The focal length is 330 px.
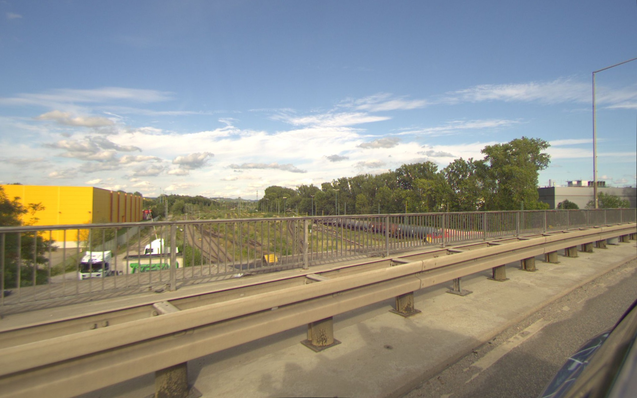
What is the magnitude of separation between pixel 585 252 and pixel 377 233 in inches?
221

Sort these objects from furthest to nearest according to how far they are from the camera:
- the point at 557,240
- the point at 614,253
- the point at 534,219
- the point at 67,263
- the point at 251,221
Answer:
1. the point at 67,263
2. the point at 534,219
3. the point at 614,253
4. the point at 557,240
5. the point at 251,221

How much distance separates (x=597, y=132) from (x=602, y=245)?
484 inches

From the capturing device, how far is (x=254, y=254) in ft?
199

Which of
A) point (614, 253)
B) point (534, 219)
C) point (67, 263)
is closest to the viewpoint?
point (614, 253)

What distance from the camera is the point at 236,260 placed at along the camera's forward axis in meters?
58.2

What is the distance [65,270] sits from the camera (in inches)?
1798

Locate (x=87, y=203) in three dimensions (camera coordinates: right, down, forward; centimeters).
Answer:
(-5269, 184, 7640)

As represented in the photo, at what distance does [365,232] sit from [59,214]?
8899 cm

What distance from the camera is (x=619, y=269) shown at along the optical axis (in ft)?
22.4

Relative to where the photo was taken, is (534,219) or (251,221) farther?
(534,219)

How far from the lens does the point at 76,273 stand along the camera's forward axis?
44.2 m

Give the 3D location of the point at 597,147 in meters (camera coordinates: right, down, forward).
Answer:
(15.63, -2.53, 18.16)

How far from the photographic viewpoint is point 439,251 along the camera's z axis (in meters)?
8.57

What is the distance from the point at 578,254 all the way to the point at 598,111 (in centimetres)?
1513

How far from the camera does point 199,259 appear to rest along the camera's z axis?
53.4 m

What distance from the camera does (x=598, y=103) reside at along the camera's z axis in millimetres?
18238

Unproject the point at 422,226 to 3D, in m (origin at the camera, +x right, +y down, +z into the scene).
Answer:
(2.92, 0.81, 8.84)

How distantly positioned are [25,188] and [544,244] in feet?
310

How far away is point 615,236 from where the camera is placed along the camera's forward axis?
10356 mm

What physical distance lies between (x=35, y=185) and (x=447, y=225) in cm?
9112

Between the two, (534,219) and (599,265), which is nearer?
(599,265)

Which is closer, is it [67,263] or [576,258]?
[576,258]
